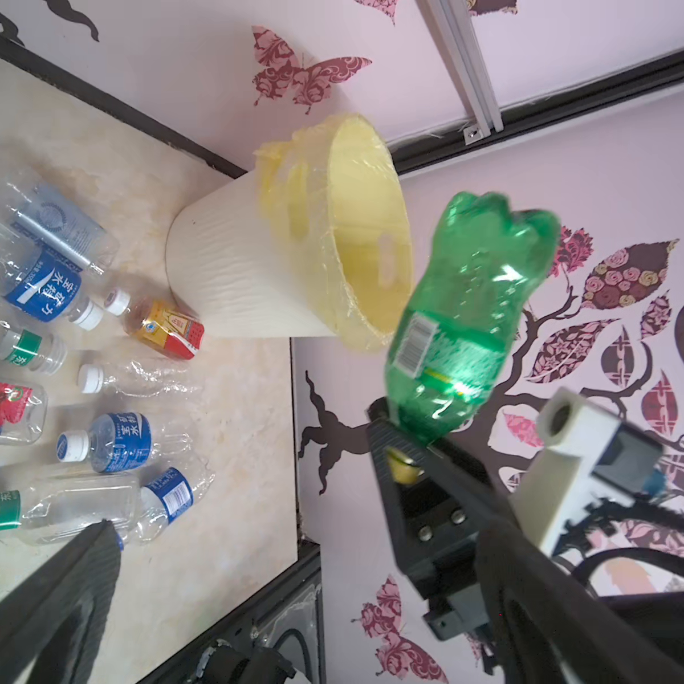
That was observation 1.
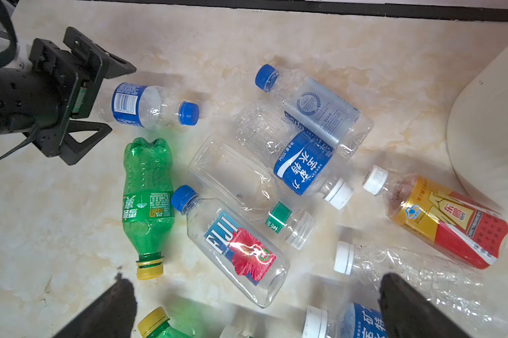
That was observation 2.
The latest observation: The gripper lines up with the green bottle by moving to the left.
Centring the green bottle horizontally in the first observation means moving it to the left.
